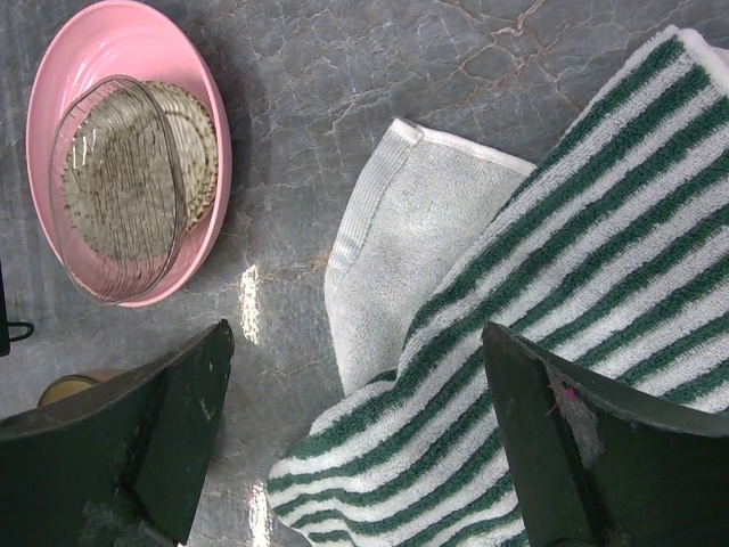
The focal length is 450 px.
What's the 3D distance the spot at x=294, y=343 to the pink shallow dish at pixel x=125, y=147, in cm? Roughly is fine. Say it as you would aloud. Eighteen centimetres.
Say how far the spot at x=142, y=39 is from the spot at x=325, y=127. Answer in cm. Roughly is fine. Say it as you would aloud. Fifteen centimetres.
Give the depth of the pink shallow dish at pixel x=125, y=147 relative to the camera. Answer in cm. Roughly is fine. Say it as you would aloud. Thirty-one centimetres.
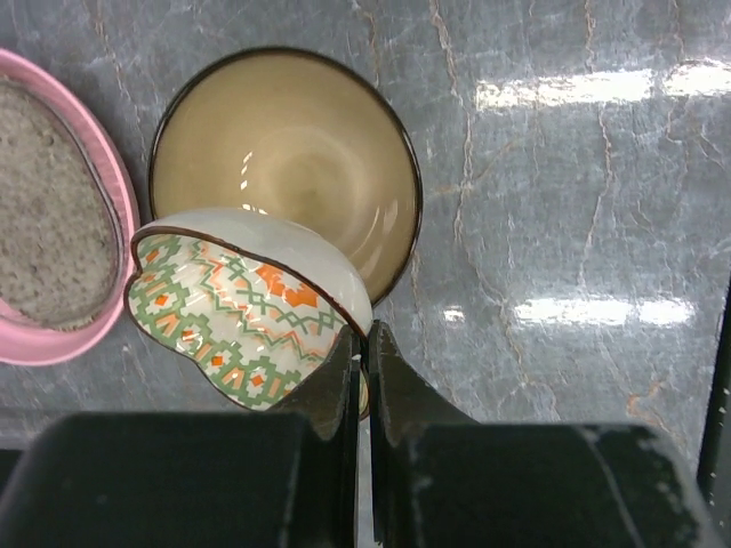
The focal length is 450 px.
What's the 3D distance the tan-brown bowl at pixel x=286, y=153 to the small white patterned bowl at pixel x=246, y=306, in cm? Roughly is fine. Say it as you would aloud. Ten centimetres.
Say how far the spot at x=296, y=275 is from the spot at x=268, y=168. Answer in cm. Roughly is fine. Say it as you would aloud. Fourteen centimetres.
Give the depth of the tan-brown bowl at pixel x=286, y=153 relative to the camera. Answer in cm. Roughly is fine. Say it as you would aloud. Twenty-four centimetres.
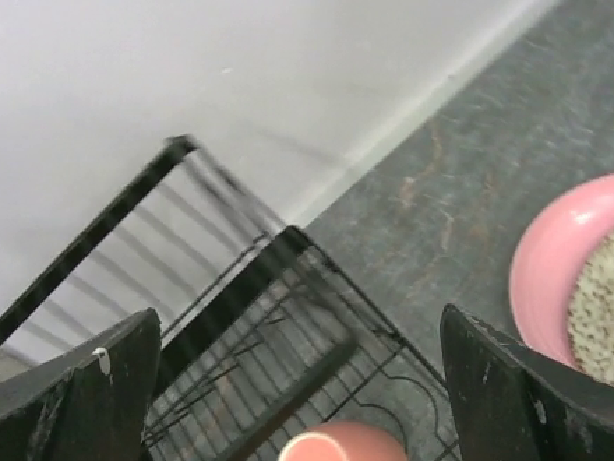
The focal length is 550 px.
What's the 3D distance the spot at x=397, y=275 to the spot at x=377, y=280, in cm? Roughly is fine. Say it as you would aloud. Two centimetres.
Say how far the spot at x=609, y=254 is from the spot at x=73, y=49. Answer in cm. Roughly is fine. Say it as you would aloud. Forty-four centimetres.
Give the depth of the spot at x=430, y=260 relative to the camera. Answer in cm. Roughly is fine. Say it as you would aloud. Fifty-three centimetres.
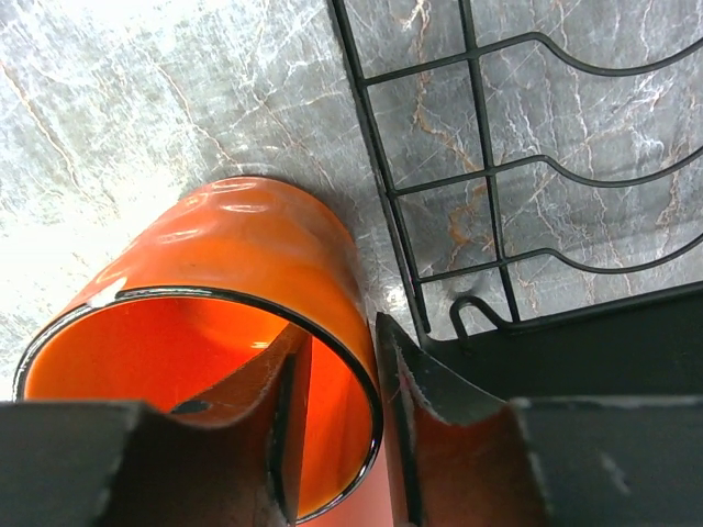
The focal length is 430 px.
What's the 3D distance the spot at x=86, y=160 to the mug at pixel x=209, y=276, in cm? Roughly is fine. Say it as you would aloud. Ten centimetres.
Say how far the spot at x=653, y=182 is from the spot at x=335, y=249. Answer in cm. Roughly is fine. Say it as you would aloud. Thirteen centimetres.
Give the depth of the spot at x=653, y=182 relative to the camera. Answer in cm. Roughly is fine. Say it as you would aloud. Sixteen centimetres.
